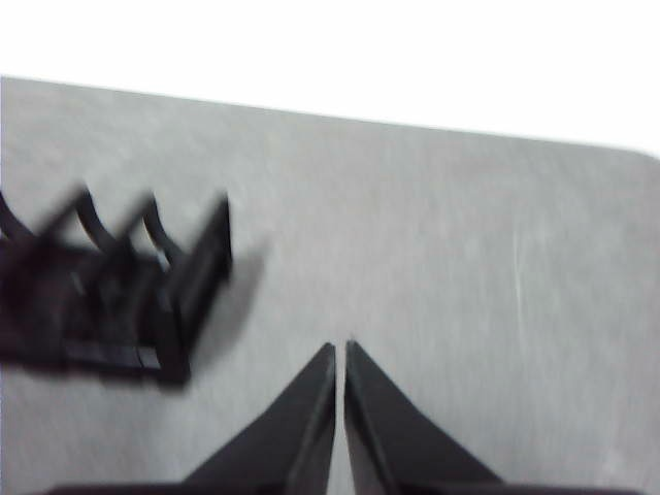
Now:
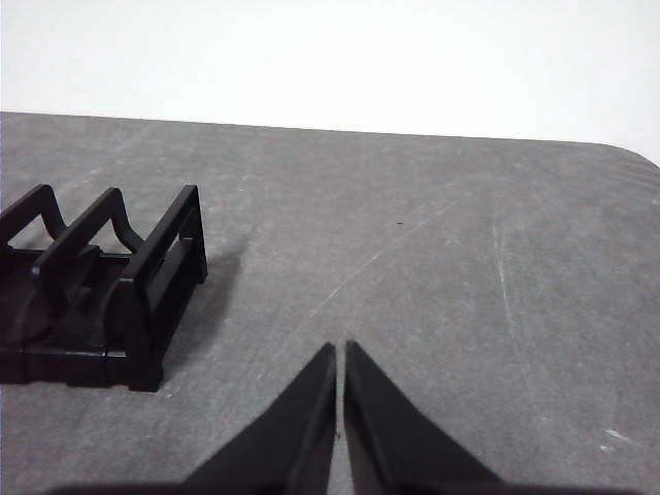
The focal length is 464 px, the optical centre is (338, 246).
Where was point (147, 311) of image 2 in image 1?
[180, 317]
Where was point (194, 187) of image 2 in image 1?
[224, 193]
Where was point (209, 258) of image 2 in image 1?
[235, 256]
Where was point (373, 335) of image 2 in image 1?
[389, 344]
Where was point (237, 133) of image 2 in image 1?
[264, 118]
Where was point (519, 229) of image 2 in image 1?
[539, 239]
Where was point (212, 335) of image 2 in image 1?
[236, 334]
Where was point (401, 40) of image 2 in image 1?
[435, 33]
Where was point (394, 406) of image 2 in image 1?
on the gripper
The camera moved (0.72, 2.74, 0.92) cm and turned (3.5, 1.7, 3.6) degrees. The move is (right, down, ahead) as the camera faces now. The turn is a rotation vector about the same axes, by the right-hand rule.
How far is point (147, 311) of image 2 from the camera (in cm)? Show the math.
In image 1: (180, 317)
Lens distortion: small
Without the rotation = (180, 317) rotated by (-3.5, -1.7, -3.6) degrees = (168, 358)
Shift in y = 358 - 311 = 47 px
Pixels from centre = 358 - 246 = 112 px
Depth = (focal length * move down - pixels from centre * move ahead) / shift = (464 * 2.74 - 112 * 0.92) / 47 = (1271.36 - 103.04) / 47 = 1168.32 / 47 = 24.9 cm
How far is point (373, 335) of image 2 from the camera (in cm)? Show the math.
In image 1: (389, 344)
Lens distortion: small
Without the rotation = (389, 344) rotated by (-3.5, -1.7, -3.6) degrees = (383, 371)
Shift in y = 371 - 335 = 36 px
Pixels from centre = 371 - 246 = 125 px
Depth = (focal length * move down - pixels from centre * move ahead) / shift = (464 * 2.74 - 125 * 0.92) / 36 = (1271.36 - 115) / 36 = 1156.36 / 36 = 32.1 cm
